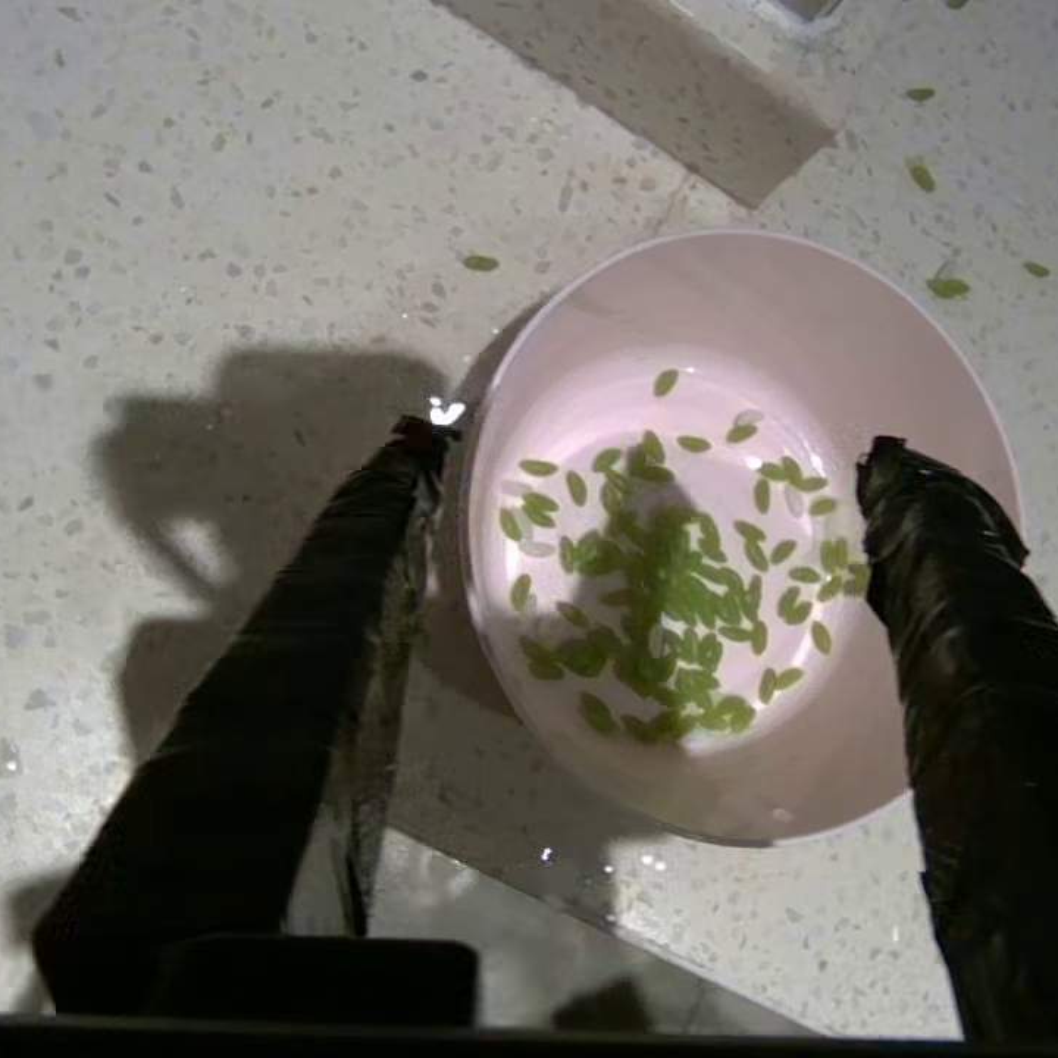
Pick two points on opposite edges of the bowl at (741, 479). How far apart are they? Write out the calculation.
Actual span ≈ 12.5 cm
Endpoints: (611, 797), (834, 253)
Span in pixels = √((834 − 611)² + (797 − 253)²) = 588 px
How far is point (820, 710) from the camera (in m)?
0.23
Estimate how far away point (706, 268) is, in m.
0.21
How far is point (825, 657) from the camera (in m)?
0.24
